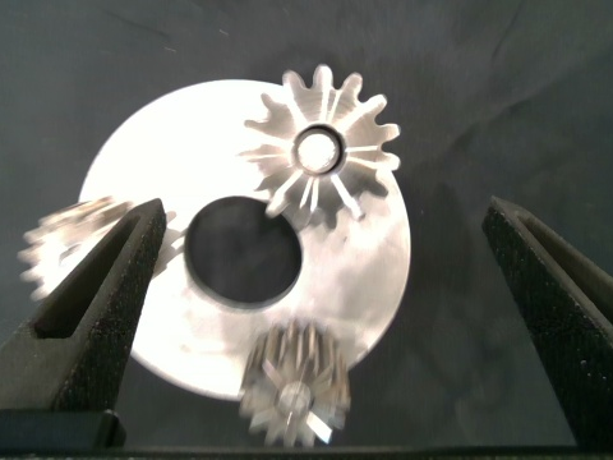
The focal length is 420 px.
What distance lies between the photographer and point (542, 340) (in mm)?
101

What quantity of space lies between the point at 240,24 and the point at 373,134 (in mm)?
69

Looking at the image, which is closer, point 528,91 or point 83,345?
point 83,345

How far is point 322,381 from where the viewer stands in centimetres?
16.7

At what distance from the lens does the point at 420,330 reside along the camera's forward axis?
0.605ft

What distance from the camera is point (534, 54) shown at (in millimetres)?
156

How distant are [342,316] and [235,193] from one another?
0.224 feet

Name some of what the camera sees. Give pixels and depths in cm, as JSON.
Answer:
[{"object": "larger gear", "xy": [318, 146], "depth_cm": 13.6}, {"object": "white round plate", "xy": [385, 276], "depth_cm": 17.2}]

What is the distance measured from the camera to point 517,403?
19.2 cm

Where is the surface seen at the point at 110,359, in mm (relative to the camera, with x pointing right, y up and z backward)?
(-41, -27, -84)

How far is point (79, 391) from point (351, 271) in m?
0.118

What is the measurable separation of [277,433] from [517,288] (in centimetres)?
10.8

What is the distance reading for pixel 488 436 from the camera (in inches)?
7.74

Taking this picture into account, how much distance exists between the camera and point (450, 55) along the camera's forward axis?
0.514ft

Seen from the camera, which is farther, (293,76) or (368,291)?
(368,291)

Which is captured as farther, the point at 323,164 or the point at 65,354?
the point at 323,164

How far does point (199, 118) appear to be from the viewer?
15.7cm

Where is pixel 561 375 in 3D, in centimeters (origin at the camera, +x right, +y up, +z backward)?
(5.6, -3.2, -9.3)
